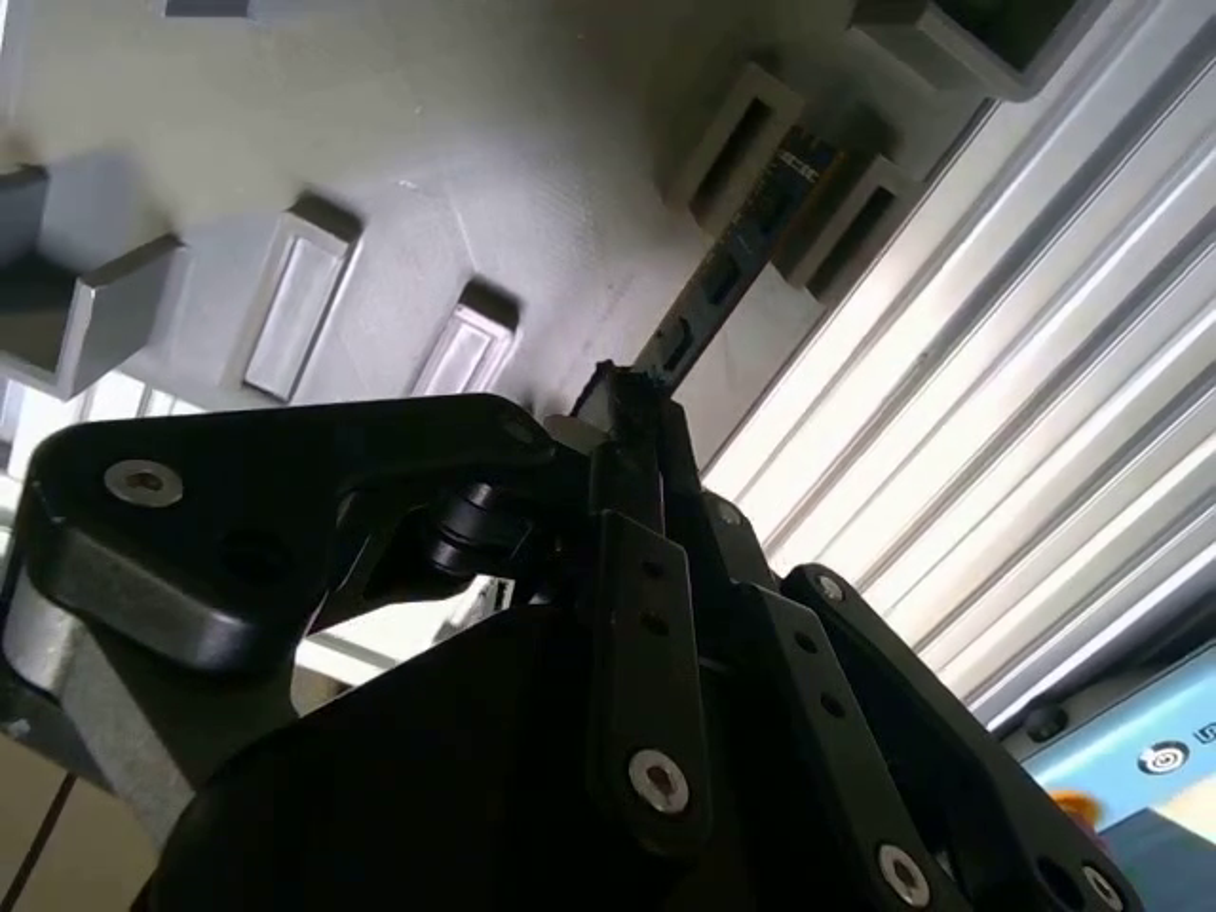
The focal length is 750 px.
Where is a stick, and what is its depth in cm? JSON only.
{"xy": [709, 303], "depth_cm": 15.4}
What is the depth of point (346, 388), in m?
0.220
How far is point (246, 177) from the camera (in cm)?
19.0
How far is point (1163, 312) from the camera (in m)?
0.219
